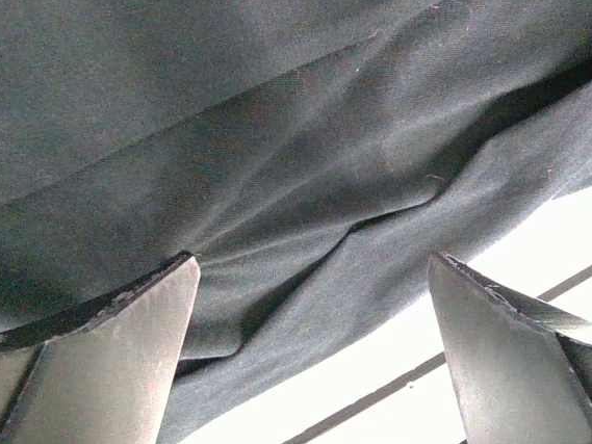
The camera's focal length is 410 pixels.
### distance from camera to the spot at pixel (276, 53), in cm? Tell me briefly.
It's about 10.2 centimetres away.

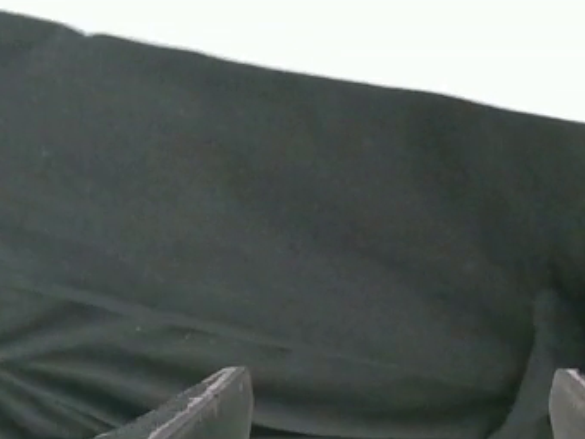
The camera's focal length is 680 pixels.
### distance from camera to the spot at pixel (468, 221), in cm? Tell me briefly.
It's about 24.6 centimetres away.

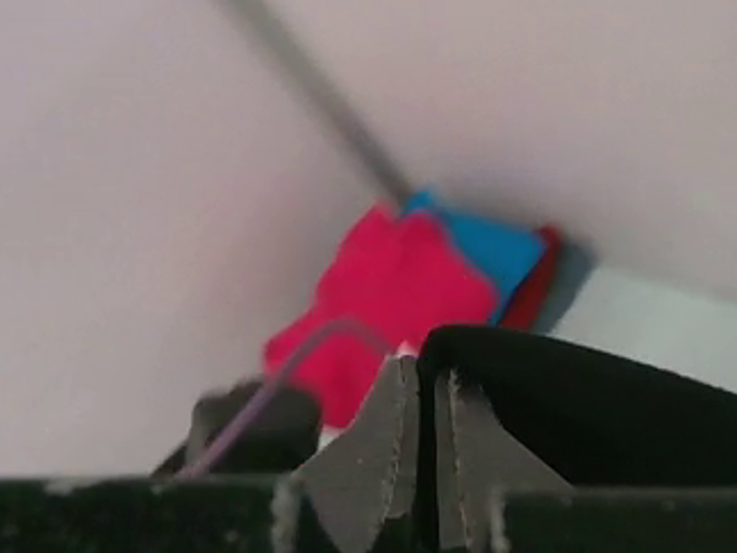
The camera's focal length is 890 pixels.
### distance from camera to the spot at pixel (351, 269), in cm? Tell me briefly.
It's about 90.5 centimetres away.

